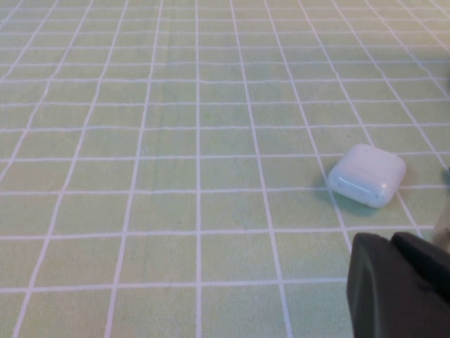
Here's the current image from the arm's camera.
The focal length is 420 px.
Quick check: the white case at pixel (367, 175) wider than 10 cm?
No
